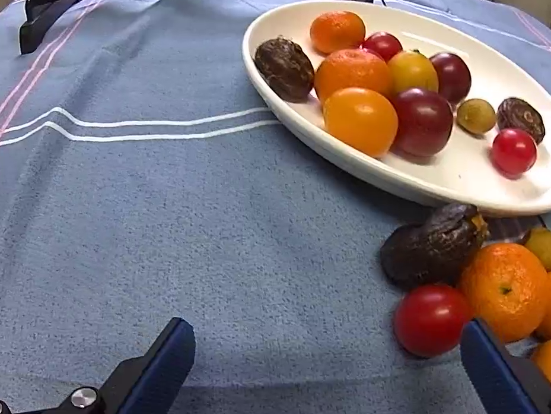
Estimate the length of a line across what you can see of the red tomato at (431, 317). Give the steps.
Physical size ≈ 2.9 cm
Opposite edges: (412, 353), (449, 285)
Size in the image = √((449 − 412)² + (353 − 285)²) = 77 px
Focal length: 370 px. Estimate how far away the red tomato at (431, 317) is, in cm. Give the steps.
Distance = focal length × physical size / size in the image = 370 × 2.9 / 77 = 13.9 cm
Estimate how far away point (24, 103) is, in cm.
17.8
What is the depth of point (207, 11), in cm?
29.7
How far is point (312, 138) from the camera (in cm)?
16.0
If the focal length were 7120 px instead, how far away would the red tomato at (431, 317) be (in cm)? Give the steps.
Distance = focal length × physical size / size in the image = 7120 × 2.9 / 77 = 268.2 cm
